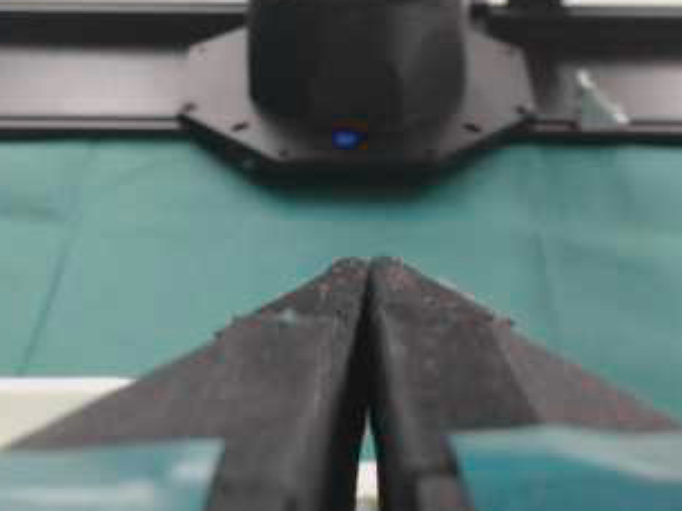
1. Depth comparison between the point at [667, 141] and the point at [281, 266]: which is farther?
point at [667, 141]
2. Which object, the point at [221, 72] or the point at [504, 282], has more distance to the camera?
point at [221, 72]
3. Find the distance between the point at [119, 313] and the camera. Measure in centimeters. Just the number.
68.9
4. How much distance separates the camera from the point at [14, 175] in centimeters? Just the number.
79.8
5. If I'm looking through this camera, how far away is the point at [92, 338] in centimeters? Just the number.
66.9
